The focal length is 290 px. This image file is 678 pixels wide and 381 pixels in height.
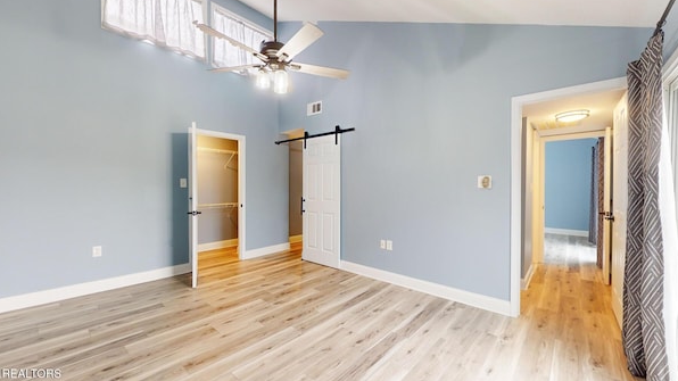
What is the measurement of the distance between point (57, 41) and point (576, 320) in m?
6.15

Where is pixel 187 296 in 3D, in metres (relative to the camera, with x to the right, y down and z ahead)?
(-1.77, 1.23, 3.40)

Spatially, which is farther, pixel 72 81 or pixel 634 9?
pixel 72 81

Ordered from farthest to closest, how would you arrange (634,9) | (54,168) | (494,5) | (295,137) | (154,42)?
(295,137) > (154,42) > (54,168) > (494,5) > (634,9)

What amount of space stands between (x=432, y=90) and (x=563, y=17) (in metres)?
1.30

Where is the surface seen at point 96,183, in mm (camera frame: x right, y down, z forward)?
(-2916, -81, 3490)

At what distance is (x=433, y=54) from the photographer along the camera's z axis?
11.2ft

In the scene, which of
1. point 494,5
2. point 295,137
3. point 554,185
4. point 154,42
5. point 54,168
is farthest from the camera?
point 554,185

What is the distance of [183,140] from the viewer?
14.0ft

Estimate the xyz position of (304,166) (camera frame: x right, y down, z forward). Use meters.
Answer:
(-0.61, -0.42, 5.08)

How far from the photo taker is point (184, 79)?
13.9 feet

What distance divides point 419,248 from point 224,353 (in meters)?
2.38

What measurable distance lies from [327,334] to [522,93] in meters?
2.95

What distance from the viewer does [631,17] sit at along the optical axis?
217 centimetres

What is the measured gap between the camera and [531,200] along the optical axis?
435 centimetres

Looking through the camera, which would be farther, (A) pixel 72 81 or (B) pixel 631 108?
(A) pixel 72 81

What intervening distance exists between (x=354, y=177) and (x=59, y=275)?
12.1 ft

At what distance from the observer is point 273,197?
5.49 m

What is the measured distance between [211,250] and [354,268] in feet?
9.86

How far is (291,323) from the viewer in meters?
2.75

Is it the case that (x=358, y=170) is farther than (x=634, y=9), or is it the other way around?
(x=358, y=170)

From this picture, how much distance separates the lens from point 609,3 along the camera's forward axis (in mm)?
2069

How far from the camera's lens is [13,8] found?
293 centimetres
